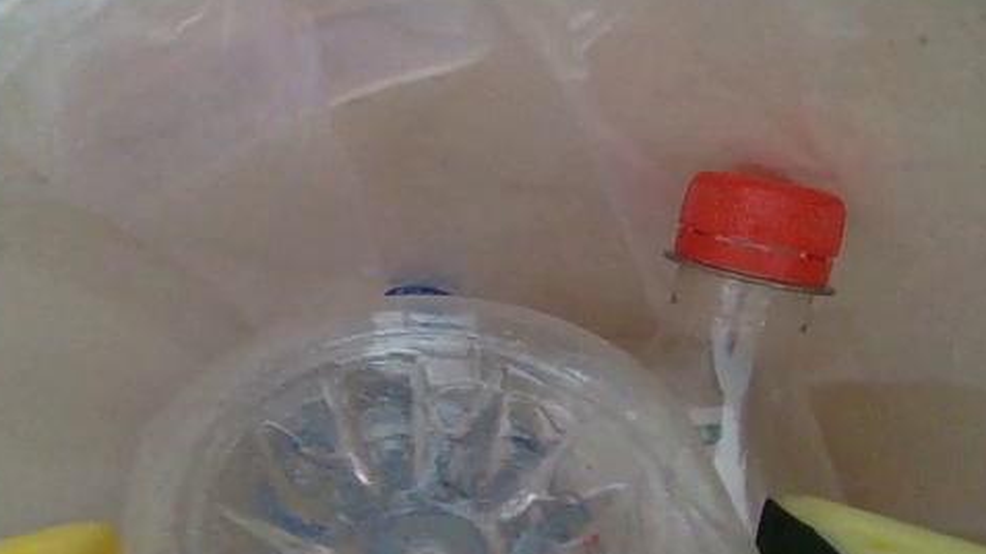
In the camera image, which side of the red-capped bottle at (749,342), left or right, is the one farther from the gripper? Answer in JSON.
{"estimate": "right"}

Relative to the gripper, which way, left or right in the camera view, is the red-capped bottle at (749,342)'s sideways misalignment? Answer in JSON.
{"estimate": "right"}

